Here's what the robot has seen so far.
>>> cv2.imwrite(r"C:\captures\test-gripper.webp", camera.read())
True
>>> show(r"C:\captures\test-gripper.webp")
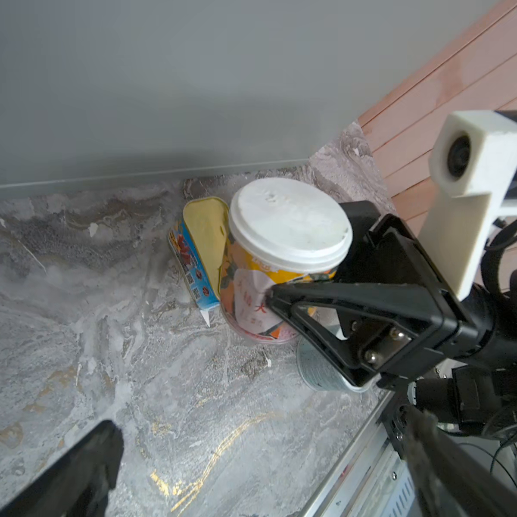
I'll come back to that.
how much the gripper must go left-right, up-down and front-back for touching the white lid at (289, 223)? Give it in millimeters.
16 to the right, 41 up, 76 forward
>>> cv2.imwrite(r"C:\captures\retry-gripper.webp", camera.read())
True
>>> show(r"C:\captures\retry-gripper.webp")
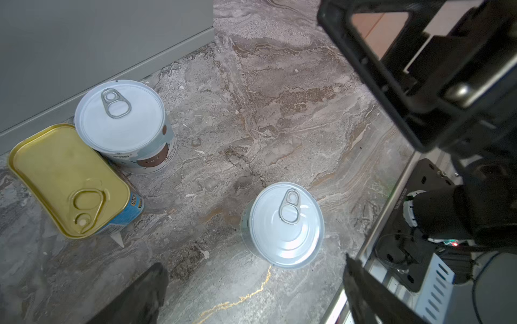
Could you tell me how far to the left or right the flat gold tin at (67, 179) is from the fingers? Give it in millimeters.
162 to the left
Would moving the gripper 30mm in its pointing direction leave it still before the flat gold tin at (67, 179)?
Yep
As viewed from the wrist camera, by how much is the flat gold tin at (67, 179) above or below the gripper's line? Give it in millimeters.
7 up
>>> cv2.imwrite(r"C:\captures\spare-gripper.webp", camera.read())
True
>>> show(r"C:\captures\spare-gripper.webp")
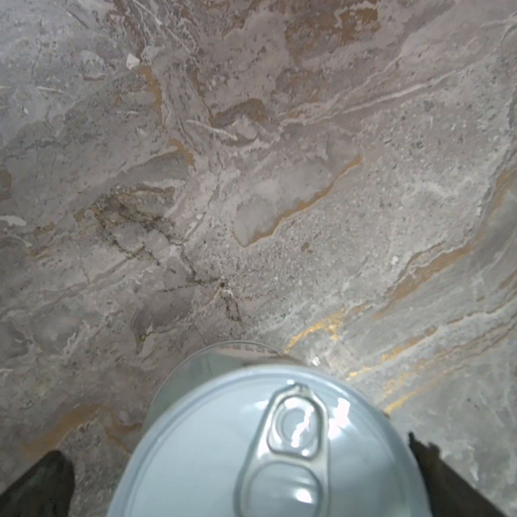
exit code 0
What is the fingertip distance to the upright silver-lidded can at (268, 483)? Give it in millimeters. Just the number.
20
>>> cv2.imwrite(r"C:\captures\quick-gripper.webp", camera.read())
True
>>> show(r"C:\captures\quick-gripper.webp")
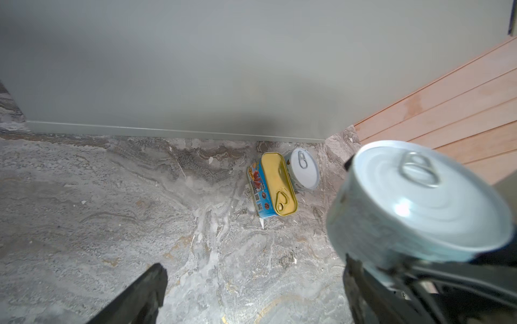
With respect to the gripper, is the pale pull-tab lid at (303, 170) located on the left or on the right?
right
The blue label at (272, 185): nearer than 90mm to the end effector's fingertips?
Nope
